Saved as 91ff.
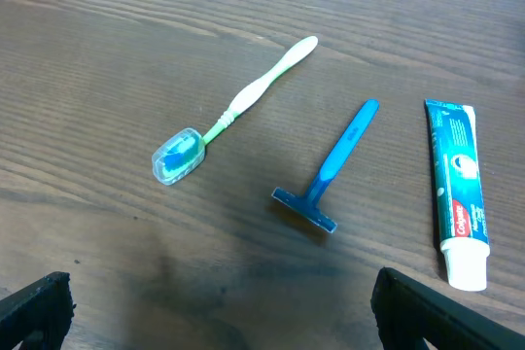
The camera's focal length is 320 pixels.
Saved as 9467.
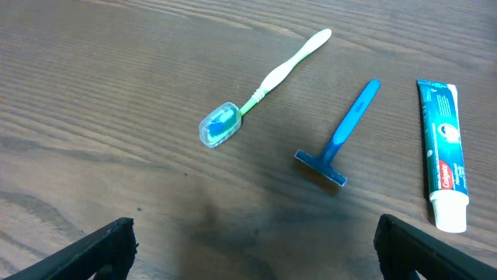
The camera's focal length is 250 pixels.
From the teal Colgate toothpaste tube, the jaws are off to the left as seen in the photo.
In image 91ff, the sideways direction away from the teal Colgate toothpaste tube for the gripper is left.
